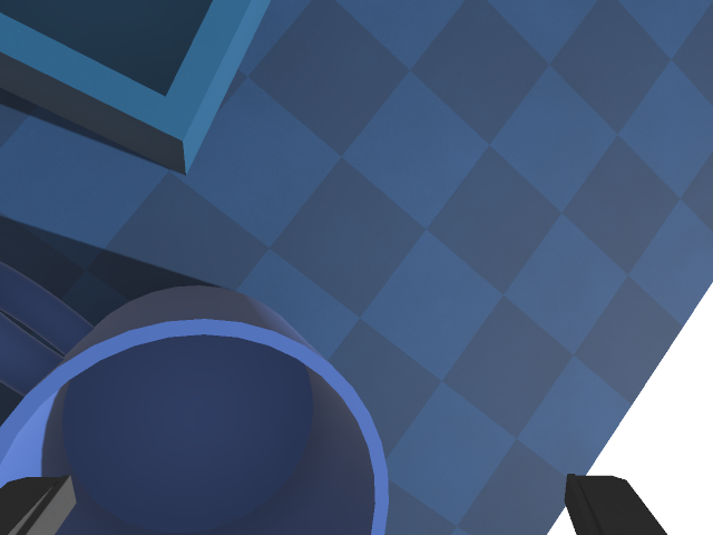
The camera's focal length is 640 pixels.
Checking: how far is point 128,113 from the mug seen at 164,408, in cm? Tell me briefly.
My estimate is 10.5 cm.
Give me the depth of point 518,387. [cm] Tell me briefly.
I'd estimate 22.7 cm.
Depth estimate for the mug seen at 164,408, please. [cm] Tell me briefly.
Approximately 19.4 cm.
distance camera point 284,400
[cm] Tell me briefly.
Somewhere near 20.3 cm.
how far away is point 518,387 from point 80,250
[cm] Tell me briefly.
15.0 cm
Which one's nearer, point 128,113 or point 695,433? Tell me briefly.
It's point 128,113.
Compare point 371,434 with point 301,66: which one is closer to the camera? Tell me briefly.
That would be point 371,434.
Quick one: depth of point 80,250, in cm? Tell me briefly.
The depth is 19.0 cm.
